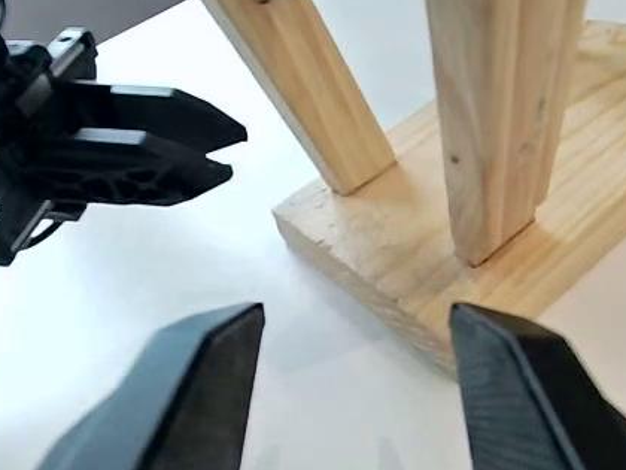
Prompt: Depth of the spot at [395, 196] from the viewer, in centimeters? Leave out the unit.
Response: 23

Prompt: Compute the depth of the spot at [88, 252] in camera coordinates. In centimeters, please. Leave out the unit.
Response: 32

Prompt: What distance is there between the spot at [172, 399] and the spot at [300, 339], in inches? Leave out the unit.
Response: 6

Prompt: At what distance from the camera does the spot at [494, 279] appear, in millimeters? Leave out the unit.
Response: 168

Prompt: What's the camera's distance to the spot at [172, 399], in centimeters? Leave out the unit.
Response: 6

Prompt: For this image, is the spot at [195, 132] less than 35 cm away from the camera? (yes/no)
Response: yes

